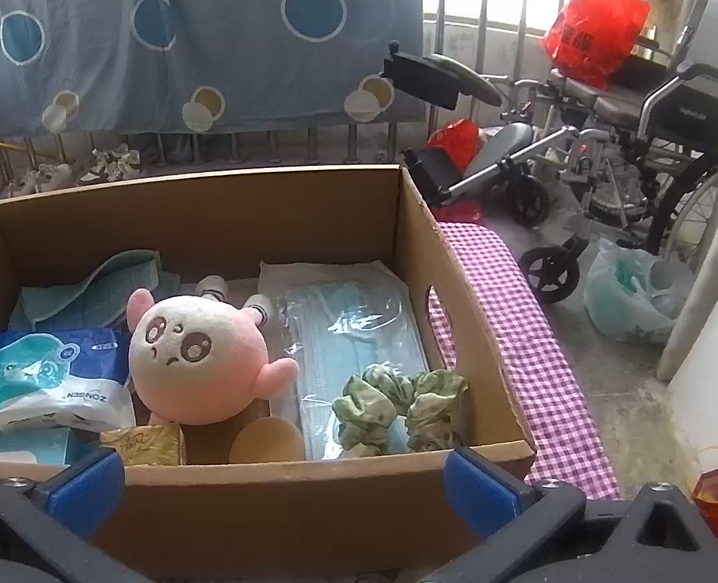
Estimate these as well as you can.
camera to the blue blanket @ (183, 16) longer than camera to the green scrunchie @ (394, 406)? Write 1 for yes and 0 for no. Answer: 1
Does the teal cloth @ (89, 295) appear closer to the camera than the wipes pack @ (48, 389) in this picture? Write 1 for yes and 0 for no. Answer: 0
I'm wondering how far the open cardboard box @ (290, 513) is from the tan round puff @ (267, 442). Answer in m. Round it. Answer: Approximately 0.11 meters
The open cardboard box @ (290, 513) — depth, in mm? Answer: Approximately 187 millimeters
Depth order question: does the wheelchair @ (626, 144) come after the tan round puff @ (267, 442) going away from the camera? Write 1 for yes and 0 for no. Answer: 1
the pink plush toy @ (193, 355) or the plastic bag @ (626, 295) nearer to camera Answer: The pink plush toy
